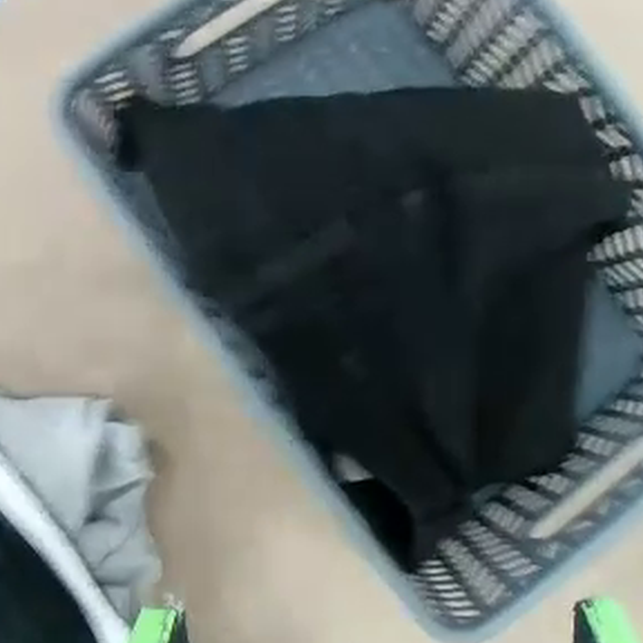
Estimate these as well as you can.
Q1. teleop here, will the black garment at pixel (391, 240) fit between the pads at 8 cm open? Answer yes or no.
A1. No.

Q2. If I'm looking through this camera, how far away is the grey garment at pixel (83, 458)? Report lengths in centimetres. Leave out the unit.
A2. 39.2

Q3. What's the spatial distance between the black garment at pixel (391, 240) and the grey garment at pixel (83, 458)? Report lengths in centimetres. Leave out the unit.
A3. 19.5

